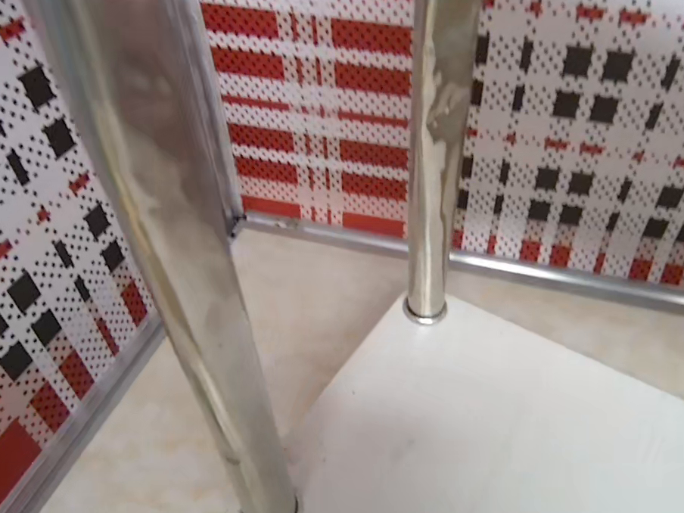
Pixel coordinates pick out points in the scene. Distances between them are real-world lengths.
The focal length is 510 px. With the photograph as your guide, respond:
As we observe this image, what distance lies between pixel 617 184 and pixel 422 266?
0.796 feet

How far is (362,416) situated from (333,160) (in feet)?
0.94

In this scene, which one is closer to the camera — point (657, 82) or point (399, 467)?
point (399, 467)

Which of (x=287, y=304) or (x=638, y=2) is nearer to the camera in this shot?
(x=638, y=2)

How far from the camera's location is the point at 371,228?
0.54 metres

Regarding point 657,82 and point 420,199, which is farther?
point 657,82

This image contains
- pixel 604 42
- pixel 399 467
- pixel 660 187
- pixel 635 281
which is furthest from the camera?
pixel 635 281

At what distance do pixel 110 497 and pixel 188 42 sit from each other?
1.106 feet

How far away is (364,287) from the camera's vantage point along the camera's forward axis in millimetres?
453

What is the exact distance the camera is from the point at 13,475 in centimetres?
38.7

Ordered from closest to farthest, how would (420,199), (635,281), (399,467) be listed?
1. (399,467)
2. (420,199)
3. (635,281)

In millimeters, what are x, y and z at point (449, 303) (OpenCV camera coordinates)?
(76, 31, 344)

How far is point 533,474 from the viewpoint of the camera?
0.25 m

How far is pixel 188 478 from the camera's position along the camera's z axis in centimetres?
33.5

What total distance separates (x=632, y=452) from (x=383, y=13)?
34.6cm

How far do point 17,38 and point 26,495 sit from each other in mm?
290

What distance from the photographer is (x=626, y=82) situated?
1.265ft

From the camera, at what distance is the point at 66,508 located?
0.33 metres

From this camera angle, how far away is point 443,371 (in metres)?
0.30

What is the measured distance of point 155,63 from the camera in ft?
0.38

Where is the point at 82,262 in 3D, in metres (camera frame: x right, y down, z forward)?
(-0.199, 0.007, 0.426)

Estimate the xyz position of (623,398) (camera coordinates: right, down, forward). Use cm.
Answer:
(16.7, 7.9, 27.9)
